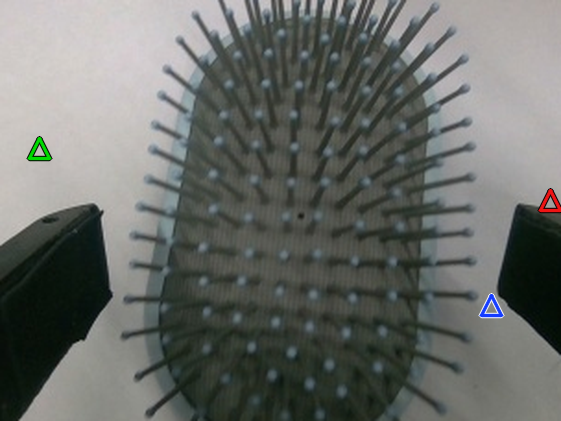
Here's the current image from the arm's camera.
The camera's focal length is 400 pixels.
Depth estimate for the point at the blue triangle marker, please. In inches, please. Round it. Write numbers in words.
Four inches
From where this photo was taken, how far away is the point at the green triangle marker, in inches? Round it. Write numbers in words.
Five inches
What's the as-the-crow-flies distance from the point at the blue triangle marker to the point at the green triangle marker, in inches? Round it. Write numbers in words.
Six inches
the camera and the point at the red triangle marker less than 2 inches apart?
No
